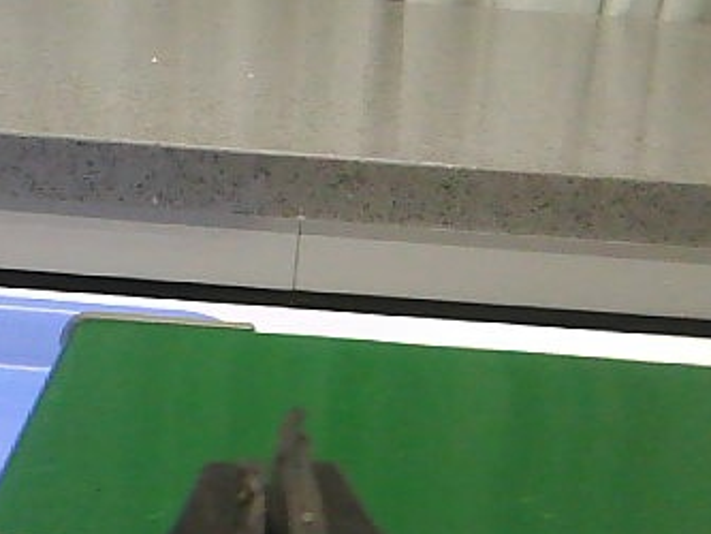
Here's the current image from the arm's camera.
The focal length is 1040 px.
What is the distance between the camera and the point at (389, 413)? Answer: About 15.2 inches from the camera.
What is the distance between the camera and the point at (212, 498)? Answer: About 4.2 inches from the camera.
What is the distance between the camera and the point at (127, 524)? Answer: About 12.1 inches from the camera.
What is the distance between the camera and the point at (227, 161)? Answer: About 22.9 inches from the camera.
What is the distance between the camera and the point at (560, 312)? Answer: About 25.4 inches from the camera.
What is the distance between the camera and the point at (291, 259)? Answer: About 24.4 inches from the camera.
